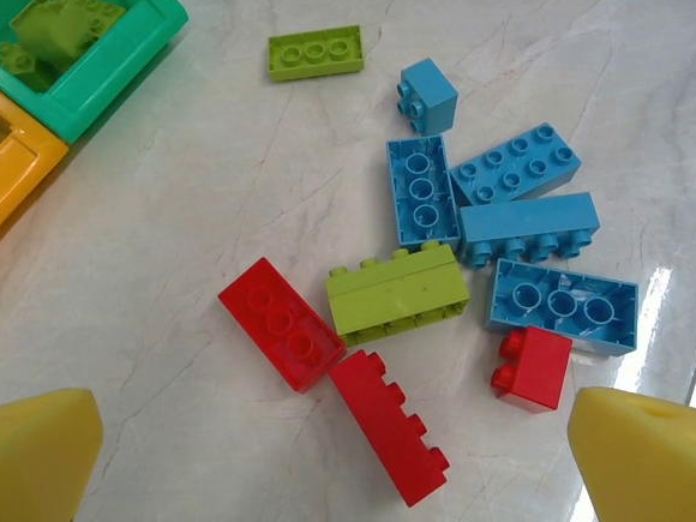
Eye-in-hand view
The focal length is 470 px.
**If a plan requires the blue brick seen at (426, 93) to be right of the gripper in the camera view, is that requirement met?**
Yes.

**Would pulling the red lego seen at (298, 342) toward the blue brick seen at (426, 93) mean dragging it to the right in the image?**
Yes.

**Shove the red lego seen at (298, 342) toward the blue lego seen at (424, 201): does it go right or left in this picture?**
Right.

**When listing objects in order starting from the image's right edge, does the blue lego seen at (424, 201) come after or before the gripper?**
Before.

